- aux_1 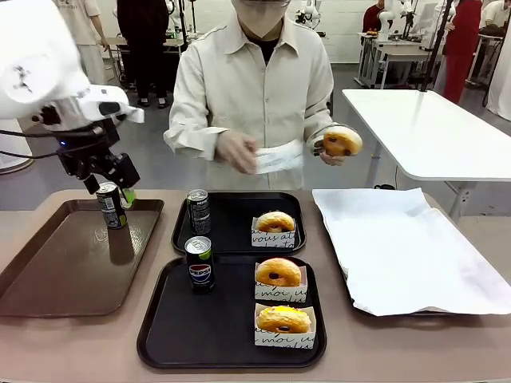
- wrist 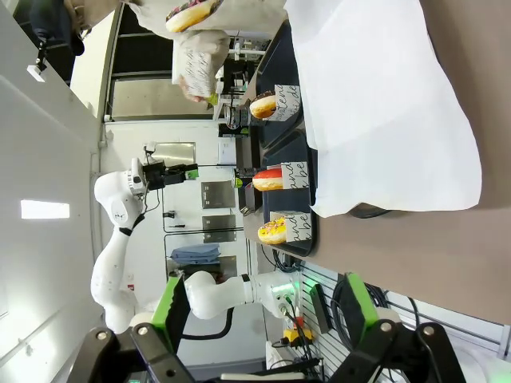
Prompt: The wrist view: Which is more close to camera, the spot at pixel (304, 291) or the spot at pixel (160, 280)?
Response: spot at pixel (304, 291)

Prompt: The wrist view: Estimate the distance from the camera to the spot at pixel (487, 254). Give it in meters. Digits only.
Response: 0.2

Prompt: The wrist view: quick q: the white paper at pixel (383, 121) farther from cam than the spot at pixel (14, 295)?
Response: No.

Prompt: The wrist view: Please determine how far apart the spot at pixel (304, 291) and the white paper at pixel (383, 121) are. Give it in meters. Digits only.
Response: 0.8

